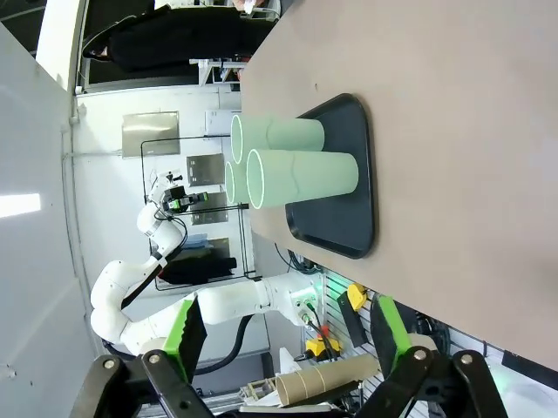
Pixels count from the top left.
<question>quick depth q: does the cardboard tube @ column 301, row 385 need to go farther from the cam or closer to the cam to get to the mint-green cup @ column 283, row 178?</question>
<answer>closer</answer>
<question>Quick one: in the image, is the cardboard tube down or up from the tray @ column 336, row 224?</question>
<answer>down</answer>
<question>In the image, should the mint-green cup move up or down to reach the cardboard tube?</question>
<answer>down</answer>
